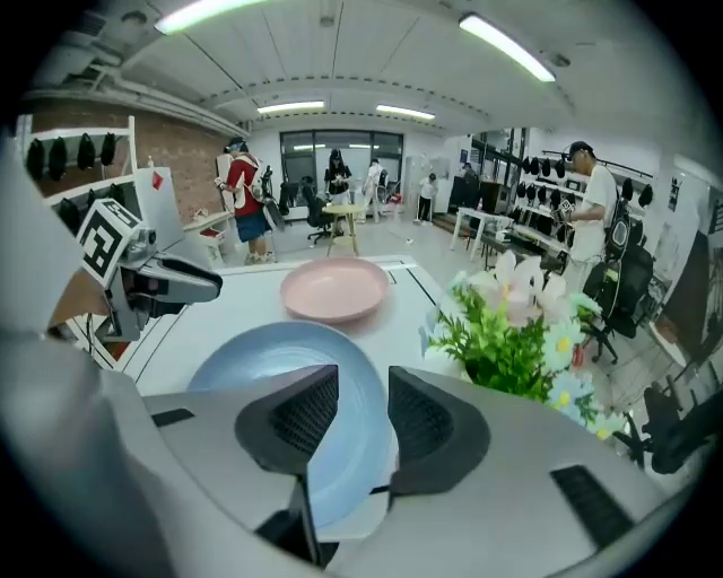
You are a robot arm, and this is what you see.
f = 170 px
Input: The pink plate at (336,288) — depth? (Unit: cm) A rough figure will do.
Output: 43 cm
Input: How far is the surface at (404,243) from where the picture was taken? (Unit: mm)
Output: 3103 mm
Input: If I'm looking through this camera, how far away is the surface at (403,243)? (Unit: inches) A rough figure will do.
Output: 122 in
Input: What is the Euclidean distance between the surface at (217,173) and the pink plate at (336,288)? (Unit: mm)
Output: 4427 mm
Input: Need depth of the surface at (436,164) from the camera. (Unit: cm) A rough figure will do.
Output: 413 cm
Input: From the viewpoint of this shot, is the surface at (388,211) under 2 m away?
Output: no
